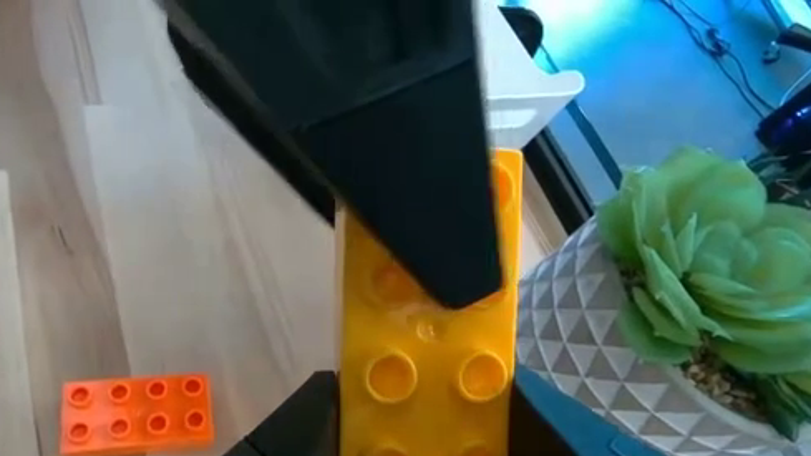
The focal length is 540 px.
Input: To set a sponge in the same half of the image as the red-orange block located at (130, 415), should the robot put it in the right or left half?
Output: left
Input: A time-of-flight sensor at the camera times light round trips. Which gives the longer round trip: the small yellow block located at (428, 355) or the red-orange block located at (130, 415)?
Output: the red-orange block
Input: Which of the two gets the smaller horizontal pixel coordinate, the red-orange block located at (130, 415) or the small yellow block located at (428, 355)?
Output: the red-orange block
Input: Under the convention that brightness falls off with distance from the lens in a depth image, which object shows up more dimly, the small yellow block located at (428, 355) or the red-orange block located at (130, 415)?
Output: the red-orange block
Input: The potted plant is not as close as the small yellow block located at (428, 355) to which side edge of the photo, right or left?
Output: left
Input: A crop window starts centred on the image; to bring it closer to the potted plant, should it slide left or right?
Output: right
